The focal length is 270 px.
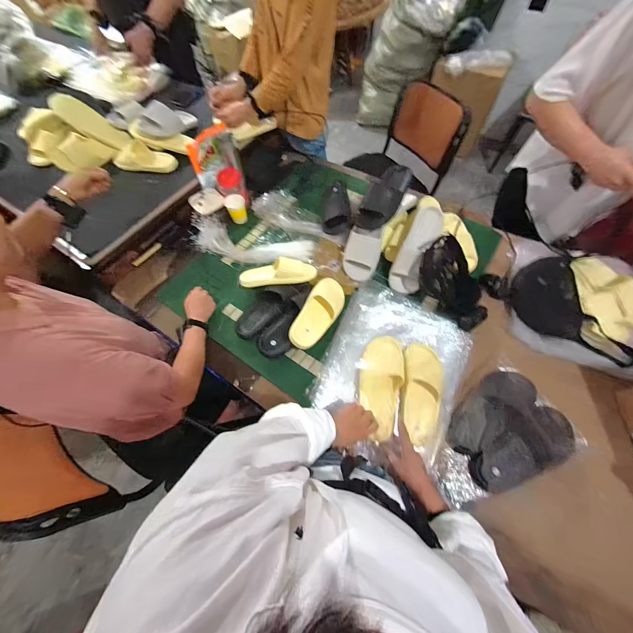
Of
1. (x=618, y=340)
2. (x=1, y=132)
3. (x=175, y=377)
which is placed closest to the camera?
(x=175, y=377)

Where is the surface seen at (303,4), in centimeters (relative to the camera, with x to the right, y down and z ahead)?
(-3.7, -88.5, 77.7)

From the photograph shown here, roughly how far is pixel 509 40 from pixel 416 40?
19.97 inches

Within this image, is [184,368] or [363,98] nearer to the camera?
[184,368]

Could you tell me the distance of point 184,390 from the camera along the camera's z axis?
653 mm

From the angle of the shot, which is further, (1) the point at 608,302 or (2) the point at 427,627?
(1) the point at 608,302

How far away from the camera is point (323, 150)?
117.0 centimetres

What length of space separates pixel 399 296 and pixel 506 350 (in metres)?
0.319

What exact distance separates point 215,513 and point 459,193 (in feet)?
6.242

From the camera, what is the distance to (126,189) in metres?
1.010

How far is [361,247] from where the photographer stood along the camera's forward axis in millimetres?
837

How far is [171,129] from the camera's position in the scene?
3.297 feet

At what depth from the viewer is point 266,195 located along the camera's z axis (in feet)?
3.221

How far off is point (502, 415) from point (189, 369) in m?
0.728

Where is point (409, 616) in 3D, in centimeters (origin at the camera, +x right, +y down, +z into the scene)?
(6.8, 21.8, 20.0)

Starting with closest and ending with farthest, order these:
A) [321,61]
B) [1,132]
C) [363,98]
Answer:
1. [321,61]
2. [1,132]
3. [363,98]

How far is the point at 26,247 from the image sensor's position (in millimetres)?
714

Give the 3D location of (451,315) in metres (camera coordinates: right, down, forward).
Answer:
(0.385, -0.003, 0.785)

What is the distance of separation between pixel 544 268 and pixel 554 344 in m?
0.222

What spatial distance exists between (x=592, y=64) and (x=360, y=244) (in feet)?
2.025

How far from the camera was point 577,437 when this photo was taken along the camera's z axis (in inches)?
24.99

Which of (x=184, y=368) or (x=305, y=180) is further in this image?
(x=305, y=180)

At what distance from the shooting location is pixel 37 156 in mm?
984
